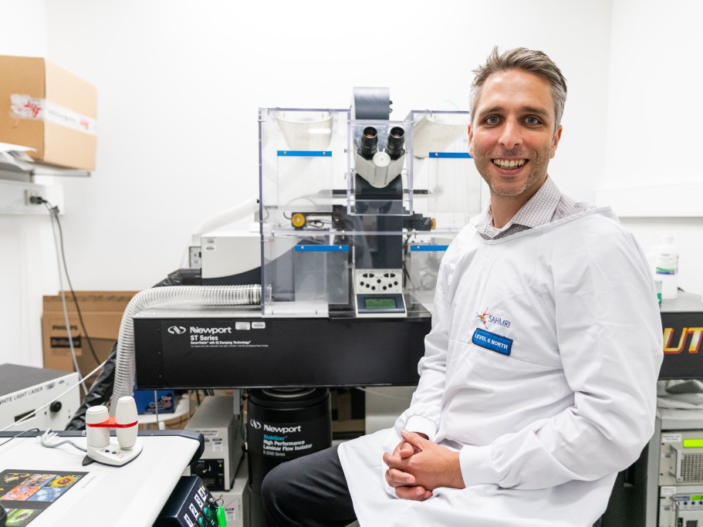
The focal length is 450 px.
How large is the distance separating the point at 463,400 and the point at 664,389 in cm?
108

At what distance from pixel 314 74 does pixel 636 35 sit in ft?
5.71

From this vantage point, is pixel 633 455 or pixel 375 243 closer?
pixel 633 455

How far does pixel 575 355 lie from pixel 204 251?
119 centimetres

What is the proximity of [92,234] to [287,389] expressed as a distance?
167 centimetres

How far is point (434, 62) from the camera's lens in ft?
8.42

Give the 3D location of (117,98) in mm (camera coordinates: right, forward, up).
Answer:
(-1262, 2476, 892)

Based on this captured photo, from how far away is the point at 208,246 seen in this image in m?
1.58

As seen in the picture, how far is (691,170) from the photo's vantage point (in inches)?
78.9

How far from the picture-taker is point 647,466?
1.44m

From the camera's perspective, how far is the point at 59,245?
8.21 feet

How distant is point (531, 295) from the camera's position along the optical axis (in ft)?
3.16

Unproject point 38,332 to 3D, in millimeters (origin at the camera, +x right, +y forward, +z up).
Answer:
(-1623, 2382, -356)

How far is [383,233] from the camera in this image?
1478mm

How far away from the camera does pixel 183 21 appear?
246 centimetres

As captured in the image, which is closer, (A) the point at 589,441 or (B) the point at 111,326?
(A) the point at 589,441

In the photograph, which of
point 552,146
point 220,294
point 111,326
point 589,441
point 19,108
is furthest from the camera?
point 111,326

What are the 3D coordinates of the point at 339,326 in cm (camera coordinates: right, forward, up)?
(-4, 139, -19)

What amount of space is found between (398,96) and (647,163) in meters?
1.34

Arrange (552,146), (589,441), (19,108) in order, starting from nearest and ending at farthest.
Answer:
(589,441) < (552,146) < (19,108)

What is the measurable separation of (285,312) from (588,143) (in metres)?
2.20

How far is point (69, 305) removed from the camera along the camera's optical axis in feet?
7.89

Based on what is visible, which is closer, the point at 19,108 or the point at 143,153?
the point at 19,108
